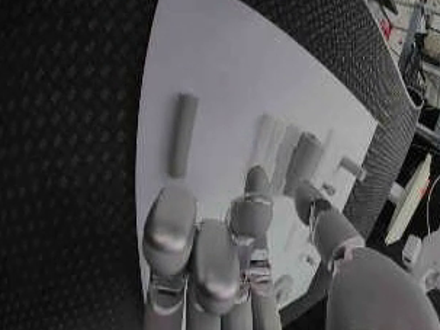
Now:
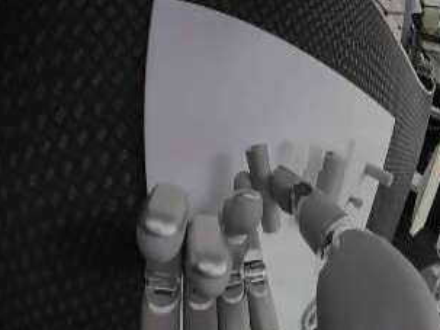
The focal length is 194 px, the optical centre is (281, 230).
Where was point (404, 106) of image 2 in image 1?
[389, 114]
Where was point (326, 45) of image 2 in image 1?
[317, 39]
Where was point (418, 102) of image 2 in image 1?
[404, 113]
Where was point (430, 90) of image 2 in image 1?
[418, 106]
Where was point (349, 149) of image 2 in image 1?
[327, 138]
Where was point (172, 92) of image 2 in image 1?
[172, 51]
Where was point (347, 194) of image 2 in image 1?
[321, 179]
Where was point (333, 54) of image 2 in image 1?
[323, 49]
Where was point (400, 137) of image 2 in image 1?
[381, 142]
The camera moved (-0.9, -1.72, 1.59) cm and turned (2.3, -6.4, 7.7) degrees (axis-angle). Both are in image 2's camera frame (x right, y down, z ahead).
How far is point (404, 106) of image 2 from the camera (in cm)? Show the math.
In image 1: (389, 114)
Lens distortion: too large to triangulate
Depth by eye ≈ 33.2 cm
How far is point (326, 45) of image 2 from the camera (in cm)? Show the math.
In image 1: (317, 39)
Lens distortion: too large to triangulate
Depth by eye ≈ 15.2 cm
